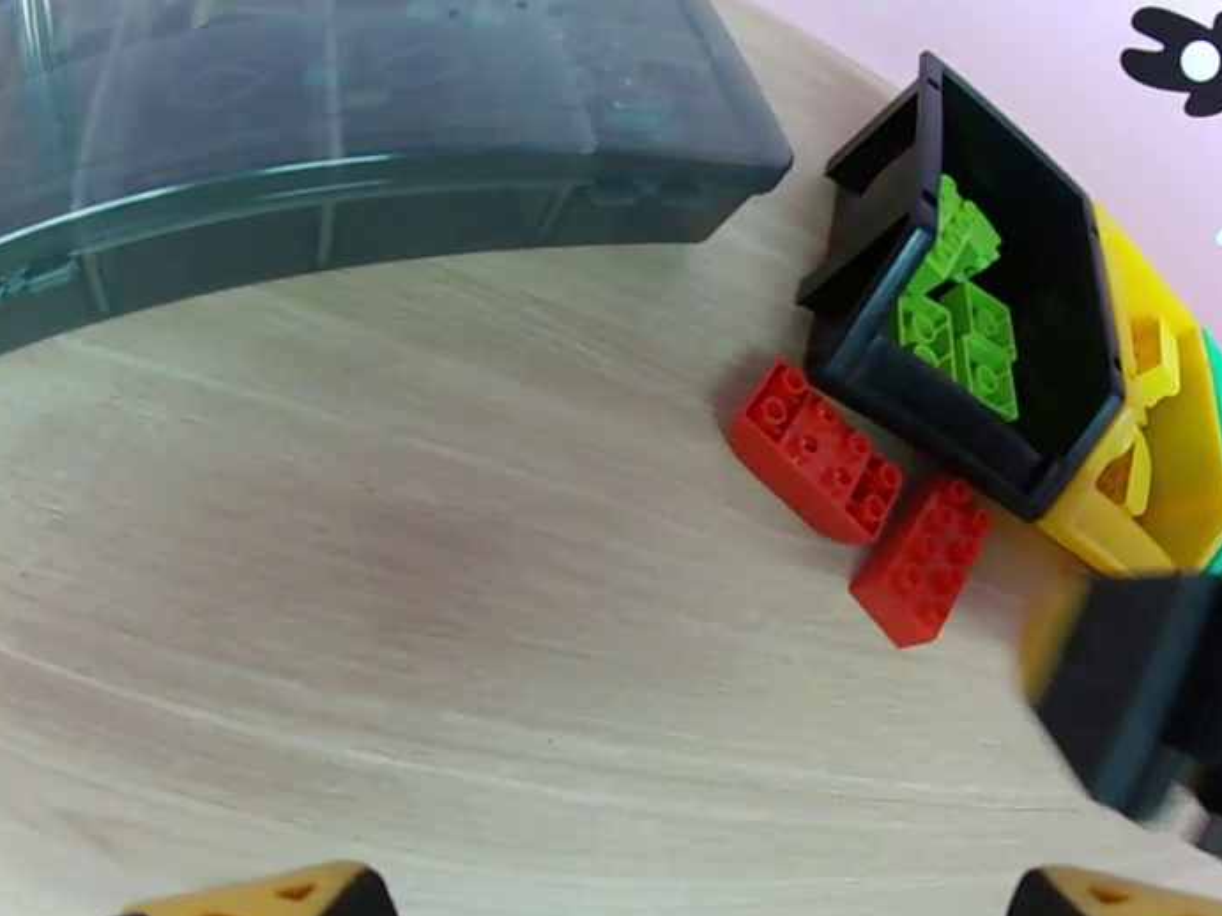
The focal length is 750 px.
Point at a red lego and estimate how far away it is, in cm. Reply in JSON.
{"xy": [824, 467], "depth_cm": 24.7}
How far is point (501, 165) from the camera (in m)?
0.17
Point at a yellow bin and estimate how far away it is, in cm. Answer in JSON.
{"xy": [1129, 520], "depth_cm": 29.5}
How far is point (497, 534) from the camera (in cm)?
20.6
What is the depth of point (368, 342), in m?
0.20
